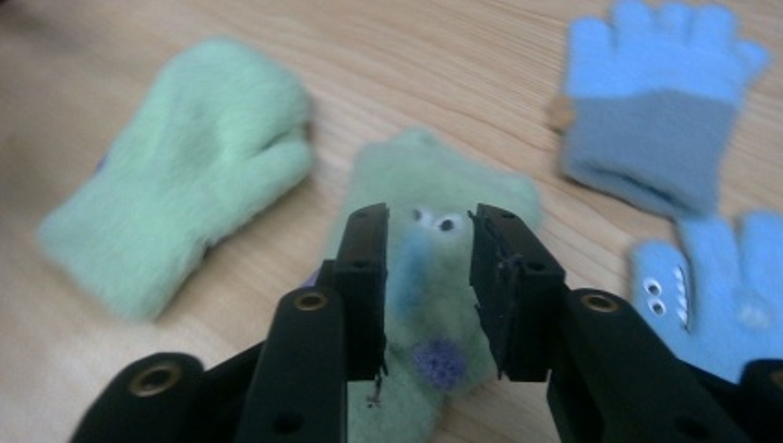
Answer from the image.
(1) The length of the fluffy pale-green mitten near (207, 155) is what in centimetres?
Solution: Around 10.7cm.
(2) How far is the fluffy pale-green mitten near (207, 155) from where the picture was taken in centimetres?
Solution: Around 15.3cm.
